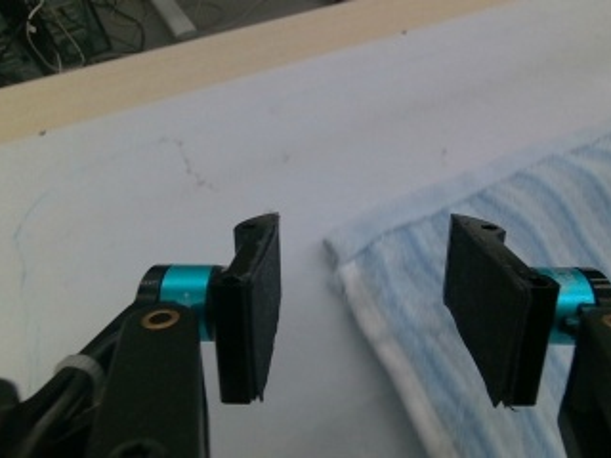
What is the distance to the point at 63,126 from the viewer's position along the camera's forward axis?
8.07 inches

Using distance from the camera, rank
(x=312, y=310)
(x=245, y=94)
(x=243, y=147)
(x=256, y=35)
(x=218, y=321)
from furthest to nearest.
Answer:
(x=256, y=35) → (x=245, y=94) → (x=243, y=147) → (x=312, y=310) → (x=218, y=321)

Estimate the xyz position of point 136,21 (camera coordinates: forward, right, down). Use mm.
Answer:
(1432, -574, -706)

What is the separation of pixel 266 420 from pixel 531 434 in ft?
0.26

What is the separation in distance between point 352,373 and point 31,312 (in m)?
0.11

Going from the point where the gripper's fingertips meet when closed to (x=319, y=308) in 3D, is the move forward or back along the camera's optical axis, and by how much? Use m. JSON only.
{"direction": "forward", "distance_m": 0.032}

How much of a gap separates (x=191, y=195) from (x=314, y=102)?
7.8 centimetres

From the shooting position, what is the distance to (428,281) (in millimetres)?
148

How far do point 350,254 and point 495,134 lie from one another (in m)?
0.10

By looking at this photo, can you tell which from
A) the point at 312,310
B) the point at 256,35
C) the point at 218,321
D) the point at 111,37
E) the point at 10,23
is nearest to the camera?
the point at 218,321

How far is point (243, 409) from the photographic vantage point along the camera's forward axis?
0.13 meters

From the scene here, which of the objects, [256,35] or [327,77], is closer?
[327,77]

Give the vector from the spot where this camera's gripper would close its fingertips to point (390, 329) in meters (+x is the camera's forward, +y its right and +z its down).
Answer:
(0.026, 0.014, 0.026)

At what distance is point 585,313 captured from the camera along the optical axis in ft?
0.22

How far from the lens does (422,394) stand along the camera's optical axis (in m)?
0.13

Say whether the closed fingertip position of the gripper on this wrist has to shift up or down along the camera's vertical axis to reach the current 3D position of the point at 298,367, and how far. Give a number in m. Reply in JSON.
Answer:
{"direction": "down", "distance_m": 0.037}

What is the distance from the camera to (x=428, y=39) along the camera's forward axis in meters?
0.23

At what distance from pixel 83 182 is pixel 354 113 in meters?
0.13

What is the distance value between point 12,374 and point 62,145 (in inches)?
4.17

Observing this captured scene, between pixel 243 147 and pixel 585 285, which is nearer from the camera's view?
pixel 585 285

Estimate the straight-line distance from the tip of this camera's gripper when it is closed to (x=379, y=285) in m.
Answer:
0.04

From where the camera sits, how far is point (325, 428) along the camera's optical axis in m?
0.12

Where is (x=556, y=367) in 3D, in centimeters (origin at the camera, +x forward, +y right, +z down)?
(11.4, 7.1, 3.9)

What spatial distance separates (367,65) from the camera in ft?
0.73

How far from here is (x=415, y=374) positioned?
130mm

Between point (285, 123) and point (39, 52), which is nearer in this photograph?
point (285, 123)

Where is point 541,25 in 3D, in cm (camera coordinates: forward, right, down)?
(23.9, 14.1, -12.1)
